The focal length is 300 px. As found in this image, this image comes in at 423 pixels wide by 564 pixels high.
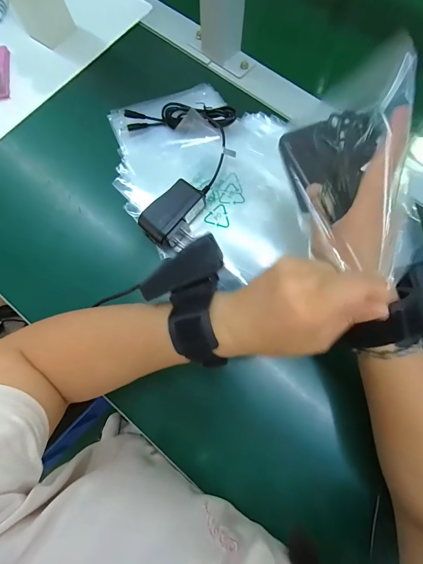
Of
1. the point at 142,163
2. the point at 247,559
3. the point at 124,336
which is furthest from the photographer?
the point at 142,163

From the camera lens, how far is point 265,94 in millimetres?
414

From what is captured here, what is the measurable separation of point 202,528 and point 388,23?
0.924 meters

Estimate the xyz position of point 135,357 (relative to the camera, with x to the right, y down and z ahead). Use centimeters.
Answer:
(-7.6, 7.5, 30.1)

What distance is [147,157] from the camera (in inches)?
14.93

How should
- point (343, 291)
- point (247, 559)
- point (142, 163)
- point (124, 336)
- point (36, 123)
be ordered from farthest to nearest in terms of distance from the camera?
point (36, 123)
point (142, 163)
point (124, 336)
point (247, 559)
point (343, 291)

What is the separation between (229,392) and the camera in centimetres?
33.7

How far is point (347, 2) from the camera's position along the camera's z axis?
641 mm

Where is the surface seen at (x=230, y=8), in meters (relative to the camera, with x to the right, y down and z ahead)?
(0.022, -0.333, 0.357)

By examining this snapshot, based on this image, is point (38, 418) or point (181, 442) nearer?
point (38, 418)

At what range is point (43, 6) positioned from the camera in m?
0.392

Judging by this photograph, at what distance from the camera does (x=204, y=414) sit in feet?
1.052

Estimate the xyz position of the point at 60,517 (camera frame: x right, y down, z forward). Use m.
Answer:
(-0.083, 0.128, 0.166)

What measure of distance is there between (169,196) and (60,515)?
284 millimetres

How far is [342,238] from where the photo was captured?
225 millimetres

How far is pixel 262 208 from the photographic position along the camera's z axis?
13.84 inches

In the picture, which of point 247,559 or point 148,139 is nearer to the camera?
point 247,559

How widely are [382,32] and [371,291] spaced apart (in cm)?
77.7

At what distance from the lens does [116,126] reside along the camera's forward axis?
0.380 meters

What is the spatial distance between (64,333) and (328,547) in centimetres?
31.9

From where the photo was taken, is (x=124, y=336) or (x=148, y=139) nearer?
(x=124, y=336)

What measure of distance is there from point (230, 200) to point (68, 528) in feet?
1.039

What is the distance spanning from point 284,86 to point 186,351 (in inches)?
15.46
